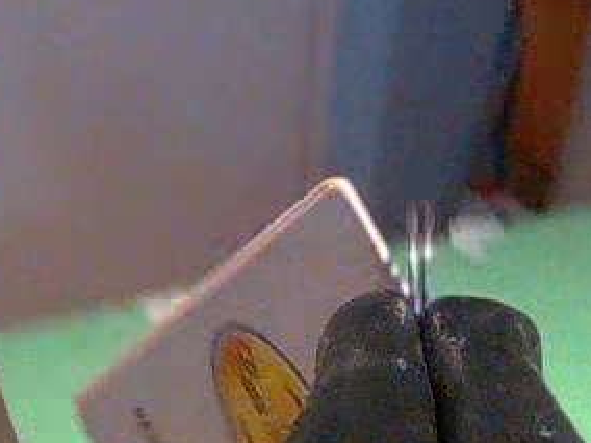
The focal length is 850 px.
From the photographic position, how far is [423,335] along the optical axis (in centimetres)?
9.1

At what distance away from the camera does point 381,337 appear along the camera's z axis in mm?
86

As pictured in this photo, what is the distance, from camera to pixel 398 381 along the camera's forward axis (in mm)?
76

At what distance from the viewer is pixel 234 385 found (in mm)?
143

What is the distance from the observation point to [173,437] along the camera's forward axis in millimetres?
157

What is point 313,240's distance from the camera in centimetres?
12.8
